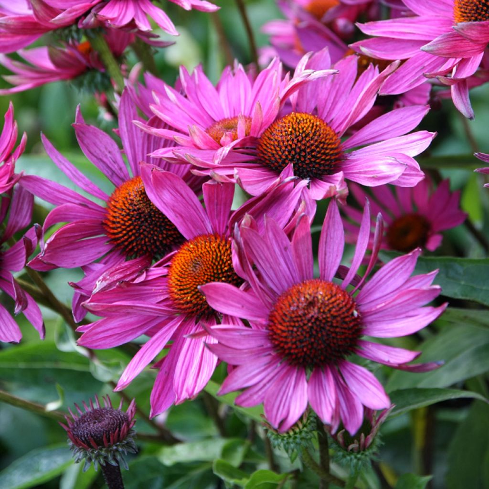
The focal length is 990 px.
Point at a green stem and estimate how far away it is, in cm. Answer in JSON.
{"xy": [148, 420], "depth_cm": 46.1}
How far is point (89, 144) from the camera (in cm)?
42.2
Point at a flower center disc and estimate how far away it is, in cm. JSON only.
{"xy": [314, 324], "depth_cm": 35.8}
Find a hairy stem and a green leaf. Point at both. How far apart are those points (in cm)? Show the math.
Hairy stem: at (108, 59), depth ≈ 45.0 cm
Green leaf: at (195, 451), depth ≈ 46.9 cm
Gap across the image ≈ 18.6 cm
Depth gap = 46.9 − 45.0 = 1.9 cm
Total distance = √(gap across the image² + depth gap²) = √(18.6² + 1.9²) = 18.7 cm
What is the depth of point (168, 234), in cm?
40.9
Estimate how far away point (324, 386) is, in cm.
34.8
